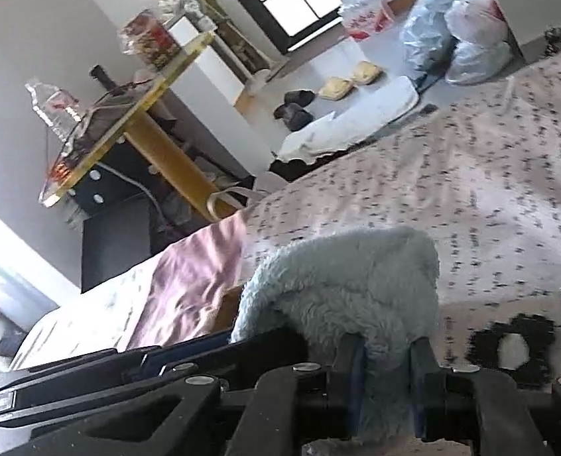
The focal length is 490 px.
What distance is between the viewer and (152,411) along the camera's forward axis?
0.09 meters

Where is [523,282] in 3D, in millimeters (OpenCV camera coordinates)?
(198, 46, 371)

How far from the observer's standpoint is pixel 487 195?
18.66 inches

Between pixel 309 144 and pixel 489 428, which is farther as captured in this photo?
pixel 309 144

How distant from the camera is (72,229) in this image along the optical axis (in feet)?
5.78

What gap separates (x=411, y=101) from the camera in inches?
66.25

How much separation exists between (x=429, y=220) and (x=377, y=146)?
197mm

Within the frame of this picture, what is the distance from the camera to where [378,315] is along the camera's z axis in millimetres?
140

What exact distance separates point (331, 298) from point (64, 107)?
43.93 inches

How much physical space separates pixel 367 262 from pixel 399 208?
1.372 ft

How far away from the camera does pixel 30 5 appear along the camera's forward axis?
1626 mm

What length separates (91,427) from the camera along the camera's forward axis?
0.08m

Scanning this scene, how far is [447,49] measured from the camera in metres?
1.57

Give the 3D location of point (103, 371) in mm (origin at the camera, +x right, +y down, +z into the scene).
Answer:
(-71, 55, 180)

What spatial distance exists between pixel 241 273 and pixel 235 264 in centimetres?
3.6

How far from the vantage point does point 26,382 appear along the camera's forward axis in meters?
0.18

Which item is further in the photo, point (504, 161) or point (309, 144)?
point (309, 144)

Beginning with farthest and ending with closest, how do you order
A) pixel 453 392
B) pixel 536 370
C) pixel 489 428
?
pixel 536 370, pixel 453 392, pixel 489 428

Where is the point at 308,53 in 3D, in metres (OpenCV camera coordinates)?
(0.146, -1.115, 3.048)

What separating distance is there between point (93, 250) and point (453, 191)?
1.33 m

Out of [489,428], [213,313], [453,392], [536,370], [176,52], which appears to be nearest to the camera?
[489,428]

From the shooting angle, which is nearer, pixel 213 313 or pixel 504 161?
pixel 504 161

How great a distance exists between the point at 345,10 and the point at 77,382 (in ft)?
8.49
